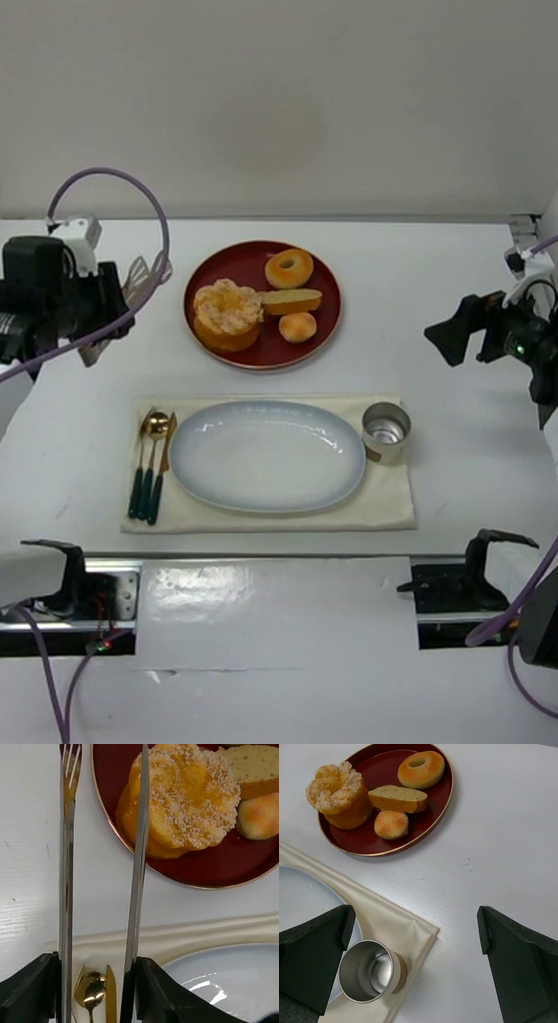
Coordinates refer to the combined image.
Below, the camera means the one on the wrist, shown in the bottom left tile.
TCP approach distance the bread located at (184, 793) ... 243 millimeters.
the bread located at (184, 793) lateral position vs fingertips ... Right 86 millimeters.
